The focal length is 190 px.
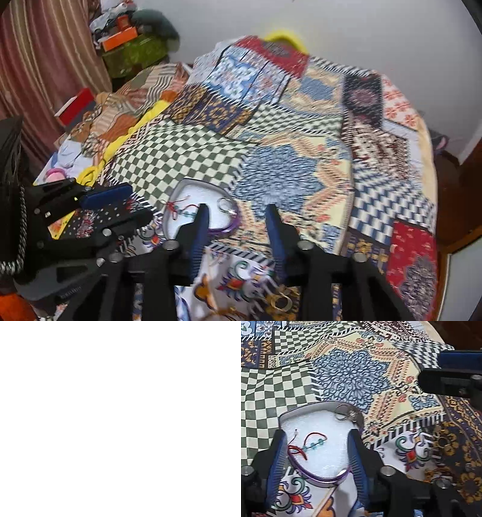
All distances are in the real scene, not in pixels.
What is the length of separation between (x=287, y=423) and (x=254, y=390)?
8.6cm

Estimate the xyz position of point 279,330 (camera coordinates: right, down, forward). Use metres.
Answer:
(-0.192, -0.209, 0.384)

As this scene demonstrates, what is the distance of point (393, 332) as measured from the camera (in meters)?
0.43

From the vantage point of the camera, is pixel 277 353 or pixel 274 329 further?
pixel 274 329

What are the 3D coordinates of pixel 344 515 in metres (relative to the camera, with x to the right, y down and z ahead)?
(-0.013, 0.104, 0.184)

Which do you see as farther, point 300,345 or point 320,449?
point 300,345

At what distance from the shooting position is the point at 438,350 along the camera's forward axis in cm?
38.9

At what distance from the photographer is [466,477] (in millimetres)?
201

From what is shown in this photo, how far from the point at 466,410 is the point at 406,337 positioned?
0.804 ft

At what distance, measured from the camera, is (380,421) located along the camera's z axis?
25.3 cm

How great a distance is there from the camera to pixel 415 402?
0.26 meters

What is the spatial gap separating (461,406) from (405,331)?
35.1 centimetres

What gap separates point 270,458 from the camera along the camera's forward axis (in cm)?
8.5

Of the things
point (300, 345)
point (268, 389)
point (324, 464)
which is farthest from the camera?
point (300, 345)

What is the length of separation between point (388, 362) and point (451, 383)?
21.4 centimetres

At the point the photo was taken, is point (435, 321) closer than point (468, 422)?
No

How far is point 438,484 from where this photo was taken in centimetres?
7.7

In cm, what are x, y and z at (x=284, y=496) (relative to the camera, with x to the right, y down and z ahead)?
(-7.9, 8.9, 18.5)

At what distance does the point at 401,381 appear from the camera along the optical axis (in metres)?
0.28

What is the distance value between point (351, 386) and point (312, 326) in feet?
0.84

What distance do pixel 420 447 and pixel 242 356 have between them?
35.4cm

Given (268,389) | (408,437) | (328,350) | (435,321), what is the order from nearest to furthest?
(408,437), (268,389), (328,350), (435,321)

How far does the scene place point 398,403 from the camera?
0.26 meters
